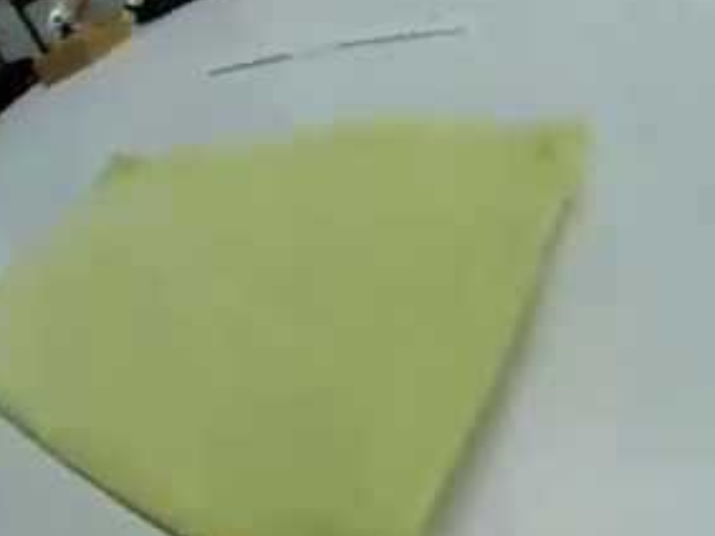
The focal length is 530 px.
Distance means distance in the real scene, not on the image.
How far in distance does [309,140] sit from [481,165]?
0.117 meters

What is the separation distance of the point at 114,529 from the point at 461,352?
0.430 feet

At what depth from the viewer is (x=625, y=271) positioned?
0.152 metres

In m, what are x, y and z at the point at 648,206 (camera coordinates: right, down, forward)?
(0.101, -0.023, 0.167)

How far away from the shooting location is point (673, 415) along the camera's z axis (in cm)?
11.6

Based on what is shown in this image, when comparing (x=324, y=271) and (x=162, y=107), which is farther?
(x=162, y=107)

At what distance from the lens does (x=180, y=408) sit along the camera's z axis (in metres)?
0.180

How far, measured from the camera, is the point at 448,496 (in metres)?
0.126

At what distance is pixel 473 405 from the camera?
0.139 meters

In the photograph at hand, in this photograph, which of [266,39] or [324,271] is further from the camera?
[266,39]

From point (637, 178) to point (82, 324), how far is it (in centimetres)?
26.3

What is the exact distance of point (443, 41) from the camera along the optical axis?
1.201 ft

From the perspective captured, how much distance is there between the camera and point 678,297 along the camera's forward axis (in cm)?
13.8

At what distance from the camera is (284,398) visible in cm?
16.2

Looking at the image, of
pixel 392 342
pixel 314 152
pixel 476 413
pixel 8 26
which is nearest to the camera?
pixel 476 413

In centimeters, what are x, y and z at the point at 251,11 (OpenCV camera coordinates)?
(-16.0, -39.1, 73.6)

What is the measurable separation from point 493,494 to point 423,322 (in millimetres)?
58

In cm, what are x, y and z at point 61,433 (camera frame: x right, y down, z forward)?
(-12.8, 6.9, 19.8)

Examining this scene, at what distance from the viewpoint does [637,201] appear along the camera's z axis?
17.0cm

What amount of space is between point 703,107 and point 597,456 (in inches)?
6.86

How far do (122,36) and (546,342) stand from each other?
1377 mm

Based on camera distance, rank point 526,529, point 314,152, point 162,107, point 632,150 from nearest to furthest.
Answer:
point 526,529
point 632,150
point 314,152
point 162,107
